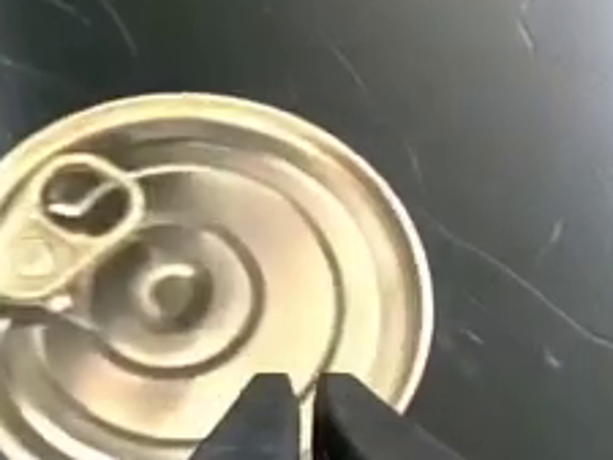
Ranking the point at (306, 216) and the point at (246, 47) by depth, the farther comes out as the point at (246, 47).
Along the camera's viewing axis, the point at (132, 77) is 0.24 meters out.
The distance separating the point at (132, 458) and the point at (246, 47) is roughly 0.14 meters.
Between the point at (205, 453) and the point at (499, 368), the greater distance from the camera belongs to the point at (499, 368).
